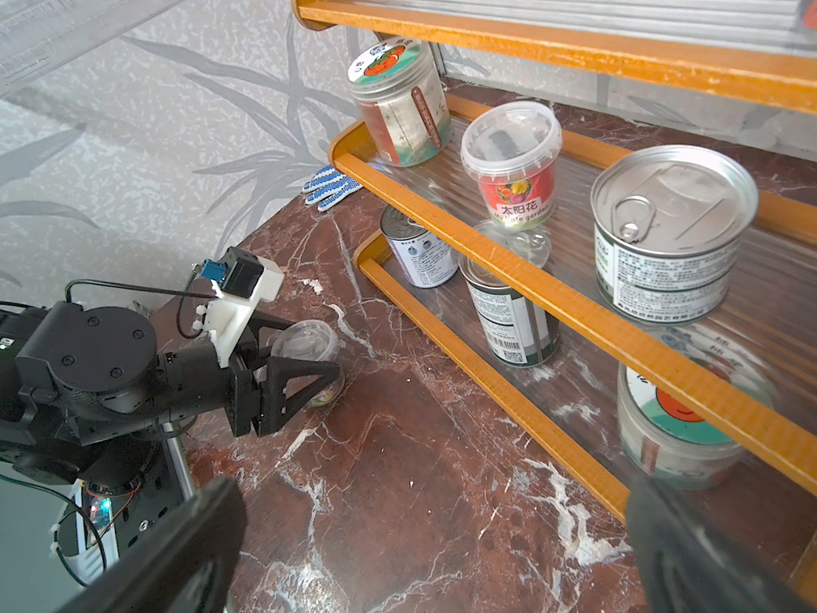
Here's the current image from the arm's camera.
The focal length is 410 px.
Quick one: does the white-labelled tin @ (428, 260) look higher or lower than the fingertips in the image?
In the image, the white-labelled tin @ (428, 260) appears higher than the fingertips.

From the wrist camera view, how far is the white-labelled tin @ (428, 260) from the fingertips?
The white-labelled tin @ (428, 260) is 370 millimeters away.

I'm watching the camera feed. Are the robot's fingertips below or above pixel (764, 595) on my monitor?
In the 2D image, the robot's fingertips are above pixel (764, 595).

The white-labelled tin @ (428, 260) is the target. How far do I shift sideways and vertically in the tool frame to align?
Shift 9 millimeters to the left and 116 millimeters down.

